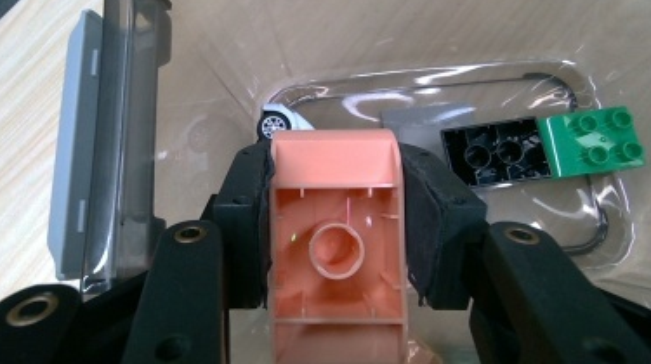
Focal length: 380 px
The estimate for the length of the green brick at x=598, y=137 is 4.5 cm.
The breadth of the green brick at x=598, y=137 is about 3.2 cm.
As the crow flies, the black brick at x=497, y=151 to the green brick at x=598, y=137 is 5.1 cm.
